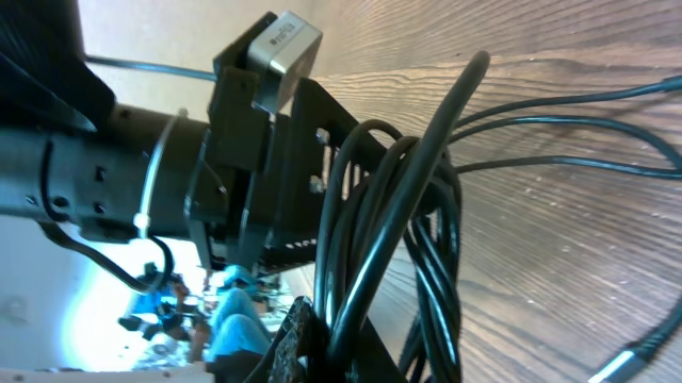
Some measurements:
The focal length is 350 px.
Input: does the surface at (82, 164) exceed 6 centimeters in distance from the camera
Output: yes
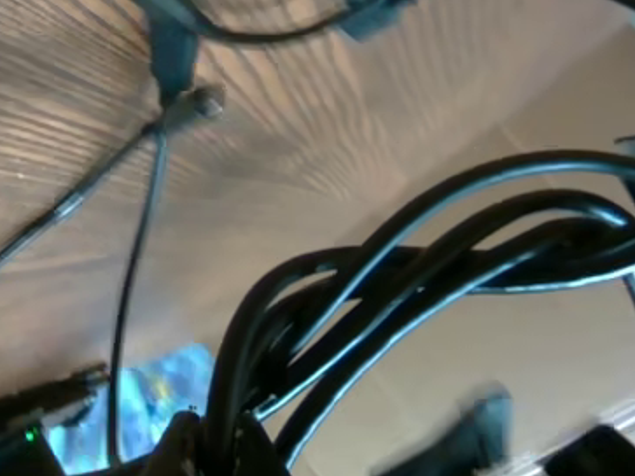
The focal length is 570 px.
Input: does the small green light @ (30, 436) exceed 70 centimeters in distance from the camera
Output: no
